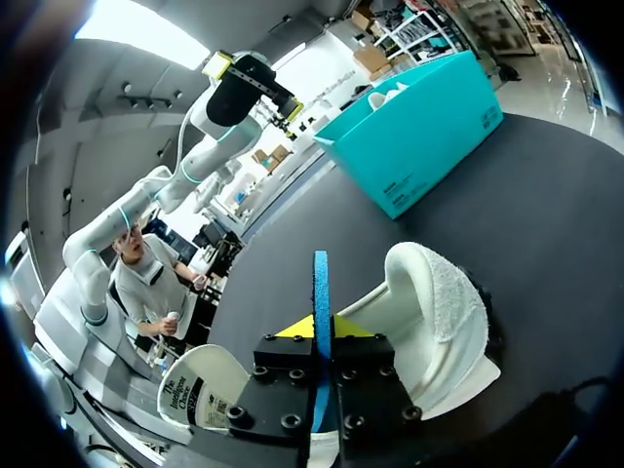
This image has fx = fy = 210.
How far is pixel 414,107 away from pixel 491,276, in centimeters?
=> roughly 21 cm
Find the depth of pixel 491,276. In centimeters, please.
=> roughly 13 cm
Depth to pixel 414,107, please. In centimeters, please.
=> roughly 20 cm
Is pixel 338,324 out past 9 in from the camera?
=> no
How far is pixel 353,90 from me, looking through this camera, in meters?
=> roughly 3.28 m
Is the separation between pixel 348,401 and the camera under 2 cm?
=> no
